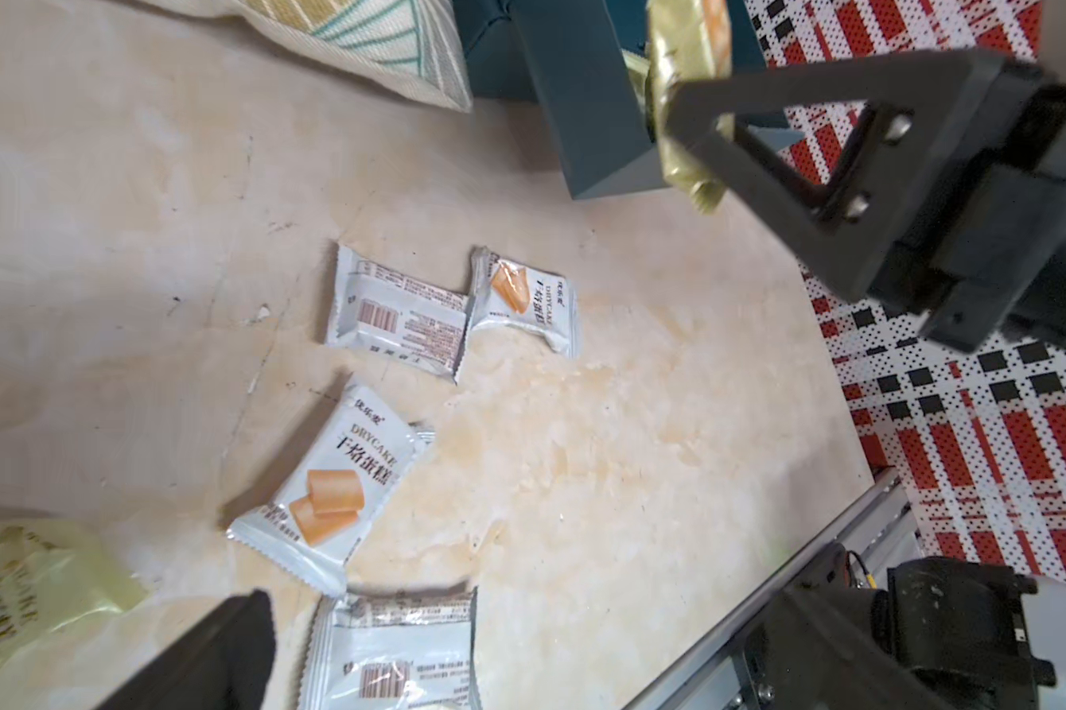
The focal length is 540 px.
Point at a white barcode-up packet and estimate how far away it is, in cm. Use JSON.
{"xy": [393, 647], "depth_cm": 23.1}
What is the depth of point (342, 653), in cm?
22.4
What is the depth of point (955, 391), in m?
0.600
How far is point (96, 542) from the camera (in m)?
0.190
